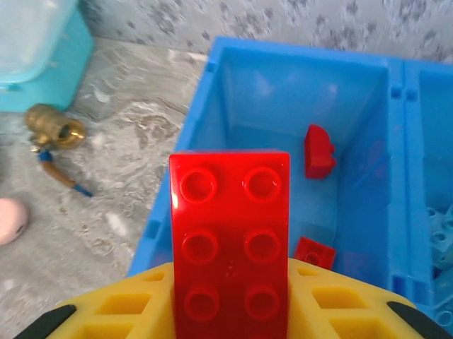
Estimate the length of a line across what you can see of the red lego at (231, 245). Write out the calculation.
Physical span ~ 2.9 cm
Opposite edges: (173, 245), (287, 245)
Span in the image = 287 - 173 = 114 px
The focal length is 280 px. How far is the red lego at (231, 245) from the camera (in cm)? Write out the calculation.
Distance = focal length * physical span / span in the image = 280 * 2.9 / 114 = 7.1 cm
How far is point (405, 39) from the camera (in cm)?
30.5
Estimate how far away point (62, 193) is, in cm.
30.6
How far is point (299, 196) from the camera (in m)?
0.284
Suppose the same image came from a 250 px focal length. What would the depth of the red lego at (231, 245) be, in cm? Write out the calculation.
Distance = focal length * physical span / span in the image = 250 * 2.9 / 114 = 6.4 cm
